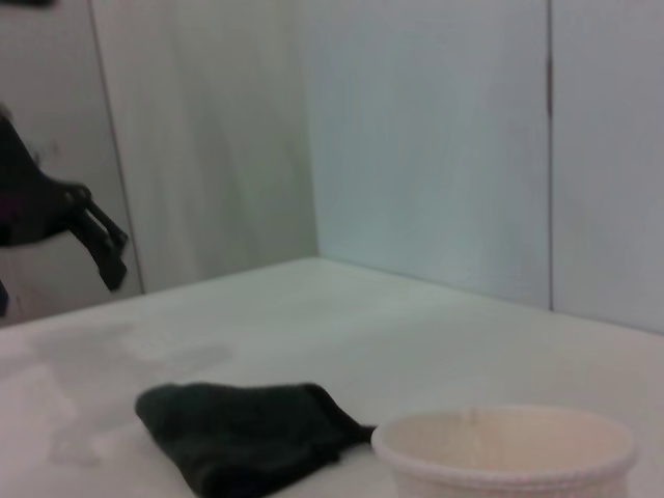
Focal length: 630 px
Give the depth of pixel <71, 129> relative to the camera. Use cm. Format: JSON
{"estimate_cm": 152}
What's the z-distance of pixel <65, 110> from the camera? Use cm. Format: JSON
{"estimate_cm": 150}
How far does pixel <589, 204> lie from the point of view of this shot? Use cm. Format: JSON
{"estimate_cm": 51}
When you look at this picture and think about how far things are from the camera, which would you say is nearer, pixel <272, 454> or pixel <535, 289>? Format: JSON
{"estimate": "pixel <272, 454>"}
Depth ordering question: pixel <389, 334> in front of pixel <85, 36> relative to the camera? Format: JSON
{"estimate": true}
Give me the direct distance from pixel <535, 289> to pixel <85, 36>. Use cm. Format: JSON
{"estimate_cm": 133}
